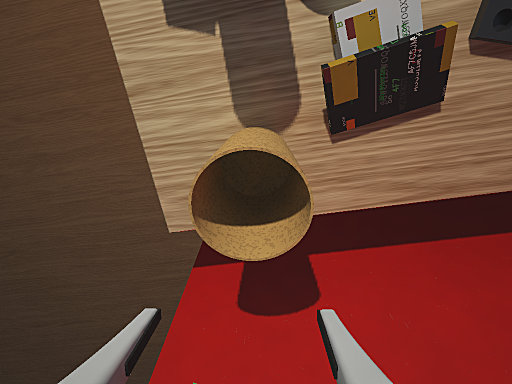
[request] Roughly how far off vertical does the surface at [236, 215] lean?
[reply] 3 degrees
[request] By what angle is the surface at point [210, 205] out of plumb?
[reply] 3 degrees
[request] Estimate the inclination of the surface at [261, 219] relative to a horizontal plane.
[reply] 87 degrees
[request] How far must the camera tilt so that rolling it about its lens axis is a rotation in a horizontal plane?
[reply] 22 degrees
